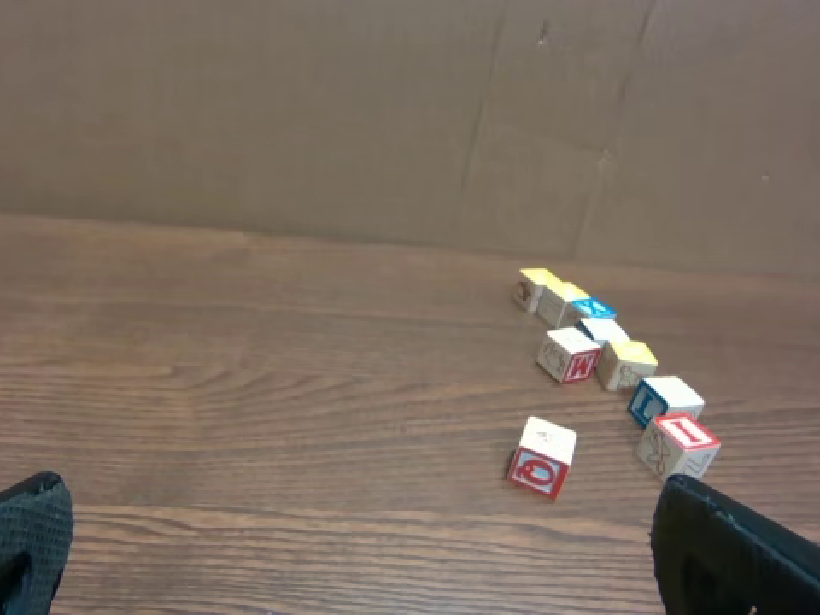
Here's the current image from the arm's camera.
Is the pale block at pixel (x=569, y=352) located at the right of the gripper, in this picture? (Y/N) Y
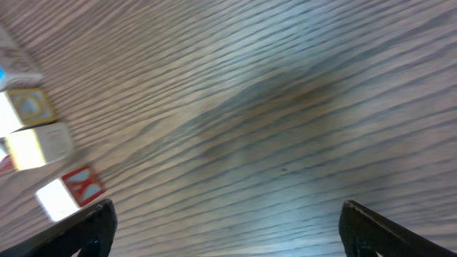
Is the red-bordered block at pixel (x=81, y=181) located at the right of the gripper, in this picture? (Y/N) N
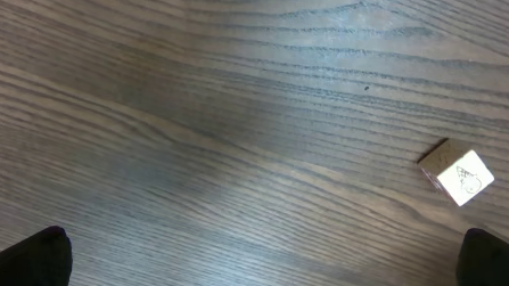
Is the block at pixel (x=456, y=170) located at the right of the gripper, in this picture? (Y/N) Y
